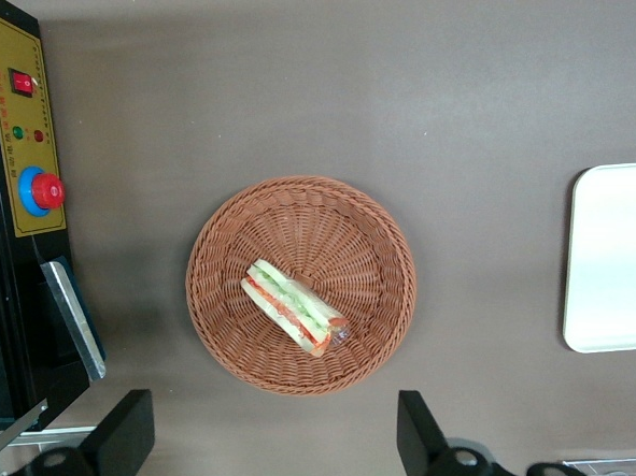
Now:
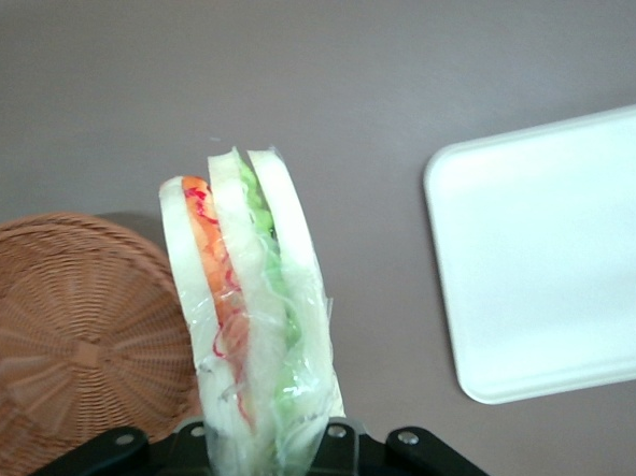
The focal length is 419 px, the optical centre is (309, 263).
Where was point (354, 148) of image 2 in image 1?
[527, 155]
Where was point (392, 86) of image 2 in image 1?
[565, 113]
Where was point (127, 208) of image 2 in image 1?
[347, 177]
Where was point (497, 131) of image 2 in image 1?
[633, 157]
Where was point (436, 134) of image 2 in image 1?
[588, 153]
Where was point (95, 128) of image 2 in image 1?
[334, 111]
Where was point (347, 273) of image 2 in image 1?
[500, 247]
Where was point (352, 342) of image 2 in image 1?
[493, 297]
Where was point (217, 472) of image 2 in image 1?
on the gripper
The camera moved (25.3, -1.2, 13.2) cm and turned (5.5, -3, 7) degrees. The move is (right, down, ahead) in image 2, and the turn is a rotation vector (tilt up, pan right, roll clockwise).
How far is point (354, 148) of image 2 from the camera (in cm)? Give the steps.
Match in image 1: (527, 155)
Lens distortion: small
Corrected for the turn = (527, 155) rotated by (-5.5, 3, -7) degrees = (538, 168)
Parallax in x = 538 - 354 = 184 px
Pixels from centre = 538 - 309 = 229 px
Depth = (focal length * move right - pixels from centre * move ahead) / parallax = (419 * 25.3 - 229 * 13.2) / 184 = (10600.7 - 3022.8) / 184 = 7577.9 / 184 = 41.2 cm
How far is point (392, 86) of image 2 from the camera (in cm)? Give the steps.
Match in image 1: (565, 113)
Lens distortion: small
Corrected for the turn = (565, 113) rotated by (-5.5, 3, -7) degrees = (569, 122)
Parallax in x = 569 - 392 = 177 px
Pixels from centre = 569 - 309 = 260 px
Depth = (focal length * move right - pixels from centre * move ahead) / parallax = (419 * 25.3 - 260 * 13.2) / 177 = (10600.7 - 3432) / 177 = 7168.7 / 177 = 40.5 cm
